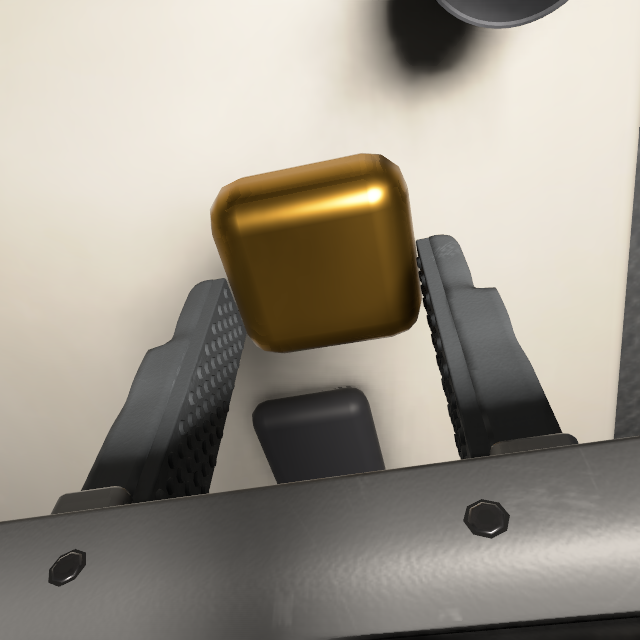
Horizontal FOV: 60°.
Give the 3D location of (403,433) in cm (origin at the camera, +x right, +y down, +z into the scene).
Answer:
(6.7, 9.1, 44.2)

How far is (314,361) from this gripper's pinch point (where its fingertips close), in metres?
0.252

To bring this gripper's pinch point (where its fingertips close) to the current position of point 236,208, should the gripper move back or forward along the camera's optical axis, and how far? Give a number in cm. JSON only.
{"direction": "back", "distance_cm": 2.0}

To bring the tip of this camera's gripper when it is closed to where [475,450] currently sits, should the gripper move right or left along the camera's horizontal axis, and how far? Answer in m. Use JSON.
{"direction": "right", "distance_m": 0.022}

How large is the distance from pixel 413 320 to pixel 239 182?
5.9 cm

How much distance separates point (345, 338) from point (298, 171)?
1.85 inches

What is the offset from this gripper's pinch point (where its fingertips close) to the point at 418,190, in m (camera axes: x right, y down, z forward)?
(0.057, -0.068, 0.174)

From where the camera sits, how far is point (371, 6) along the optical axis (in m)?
0.275

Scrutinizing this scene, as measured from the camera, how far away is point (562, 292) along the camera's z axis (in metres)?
0.364

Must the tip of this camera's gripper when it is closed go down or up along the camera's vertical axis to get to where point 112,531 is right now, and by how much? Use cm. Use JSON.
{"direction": "down", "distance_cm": 3.6}

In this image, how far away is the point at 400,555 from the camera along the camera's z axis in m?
0.059

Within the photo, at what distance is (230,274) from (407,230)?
47 millimetres

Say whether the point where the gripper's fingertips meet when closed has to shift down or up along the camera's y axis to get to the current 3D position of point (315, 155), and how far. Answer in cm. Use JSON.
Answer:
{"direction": "up", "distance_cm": 8.6}

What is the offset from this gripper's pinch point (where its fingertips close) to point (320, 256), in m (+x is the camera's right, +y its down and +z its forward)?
(-0.002, -0.007, -0.016)

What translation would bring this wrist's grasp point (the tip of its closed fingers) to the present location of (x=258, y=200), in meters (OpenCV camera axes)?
(-0.017, -0.020, -0.020)

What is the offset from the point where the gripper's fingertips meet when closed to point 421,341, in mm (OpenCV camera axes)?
(70, 24, 236)

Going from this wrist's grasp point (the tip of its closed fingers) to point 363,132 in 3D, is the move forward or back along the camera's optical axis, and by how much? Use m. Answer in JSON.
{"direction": "forward", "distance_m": 0.156}

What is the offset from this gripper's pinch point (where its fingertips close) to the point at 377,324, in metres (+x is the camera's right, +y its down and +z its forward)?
(0.014, 0.010, -0.005)

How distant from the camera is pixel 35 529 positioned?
0.074 meters

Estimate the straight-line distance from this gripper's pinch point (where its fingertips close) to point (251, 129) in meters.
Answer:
0.189
